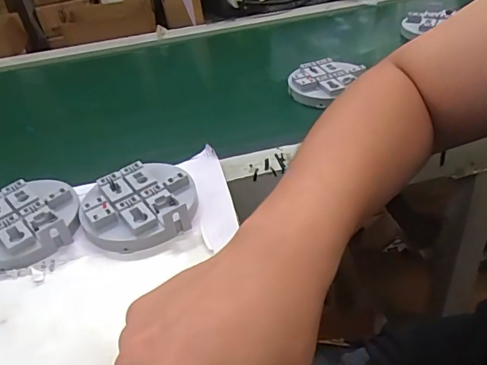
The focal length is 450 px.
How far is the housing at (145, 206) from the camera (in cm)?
40.1
